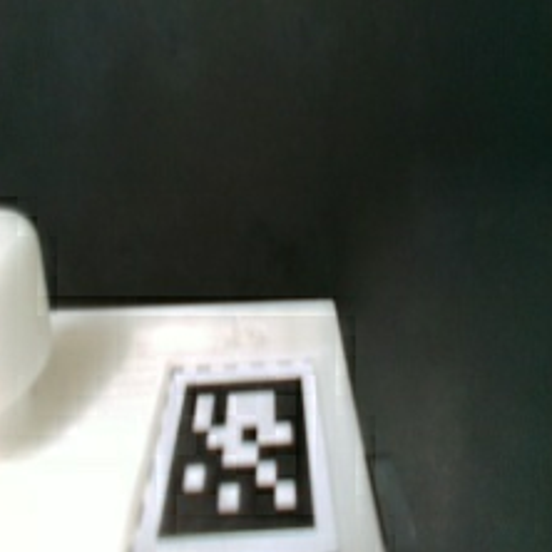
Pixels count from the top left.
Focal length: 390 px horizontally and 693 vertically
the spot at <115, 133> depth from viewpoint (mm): 102
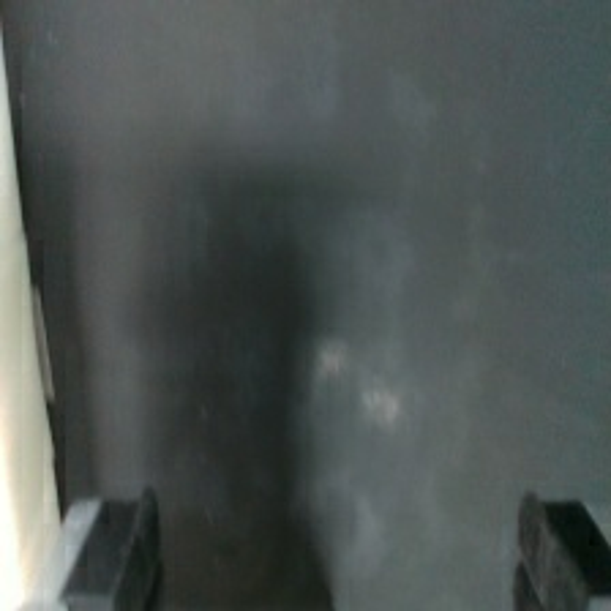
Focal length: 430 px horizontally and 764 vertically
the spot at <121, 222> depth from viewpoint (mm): 149
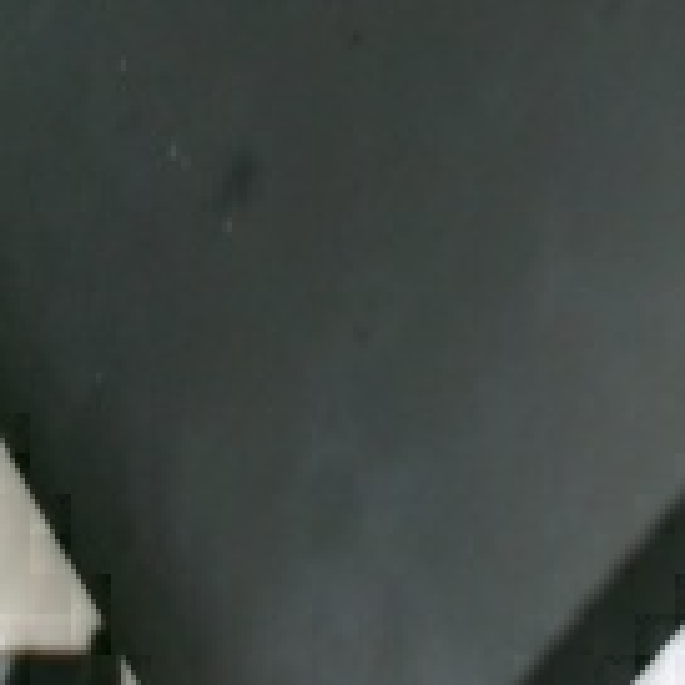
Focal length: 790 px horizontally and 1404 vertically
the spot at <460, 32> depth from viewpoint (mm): 182
